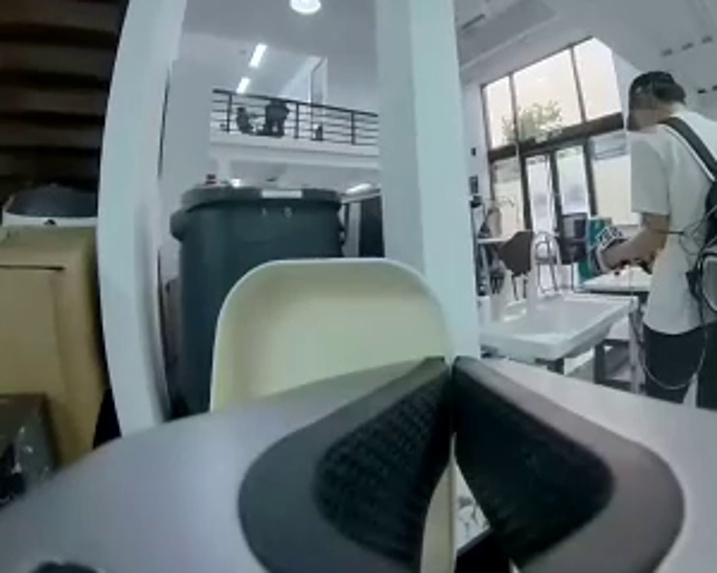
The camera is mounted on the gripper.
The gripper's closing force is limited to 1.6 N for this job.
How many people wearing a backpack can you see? One person
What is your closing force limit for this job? 1.6 N
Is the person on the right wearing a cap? Yes, the person on the right is wearing a dark cap.
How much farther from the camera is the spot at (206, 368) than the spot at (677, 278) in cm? 33.6 centimeters
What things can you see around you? I can see a cream chair back, a large dark bin, a cardboard box, white pillars, a white table, a balcony railing, tall windows and a person.
